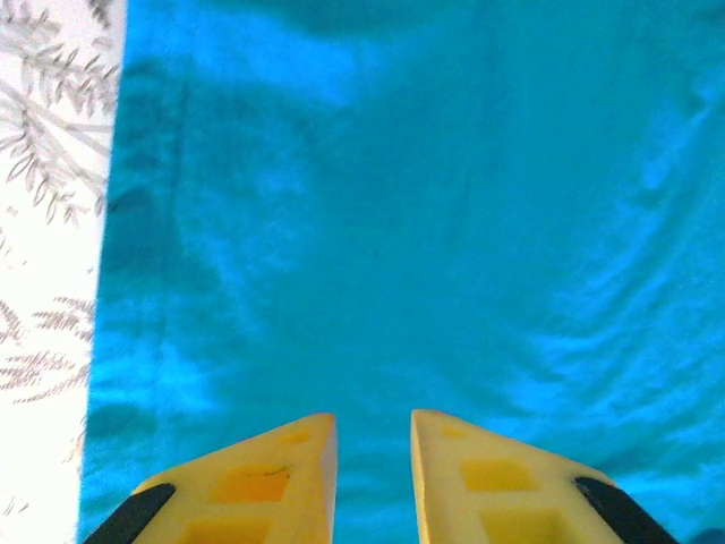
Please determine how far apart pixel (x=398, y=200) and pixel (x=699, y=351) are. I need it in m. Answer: ~0.238 m
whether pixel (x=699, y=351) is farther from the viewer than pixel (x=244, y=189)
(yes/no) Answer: yes
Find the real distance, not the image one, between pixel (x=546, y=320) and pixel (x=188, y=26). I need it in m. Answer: ~0.200 m
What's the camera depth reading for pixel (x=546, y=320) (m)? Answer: ~0.224 m
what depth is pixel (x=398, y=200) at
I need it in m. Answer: ~0.183 m
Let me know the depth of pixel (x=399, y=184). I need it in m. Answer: ~0.182 m
